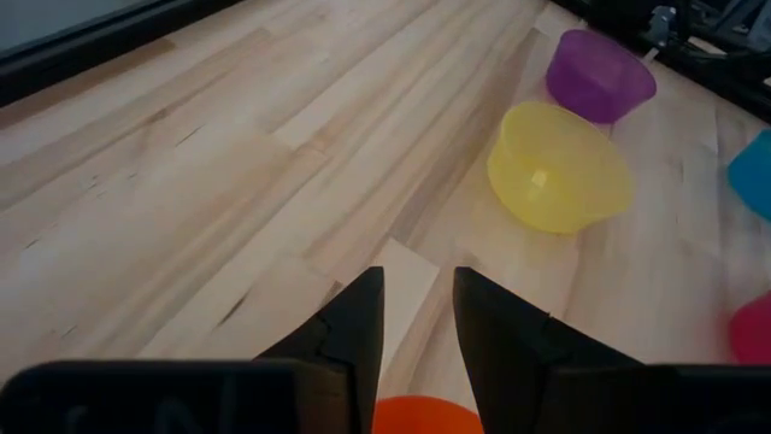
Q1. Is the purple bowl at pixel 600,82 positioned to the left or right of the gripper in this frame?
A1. right

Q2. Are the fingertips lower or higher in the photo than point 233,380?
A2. higher

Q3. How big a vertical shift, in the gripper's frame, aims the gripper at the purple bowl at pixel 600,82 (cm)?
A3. up: 5.3 centimetres

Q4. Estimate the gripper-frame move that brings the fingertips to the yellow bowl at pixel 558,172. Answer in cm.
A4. right: 14.7 centimetres, then down: 2.6 centimetres, then forward: 26.0 centimetres

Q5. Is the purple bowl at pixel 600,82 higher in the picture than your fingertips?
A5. yes

